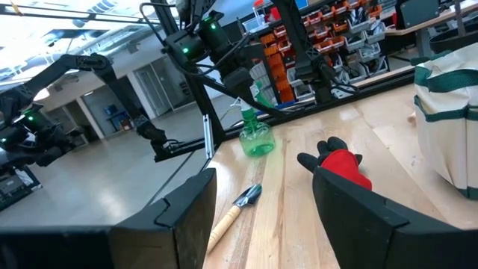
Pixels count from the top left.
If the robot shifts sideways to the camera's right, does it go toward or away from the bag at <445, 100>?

Toward

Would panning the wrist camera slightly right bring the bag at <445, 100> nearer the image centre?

Yes

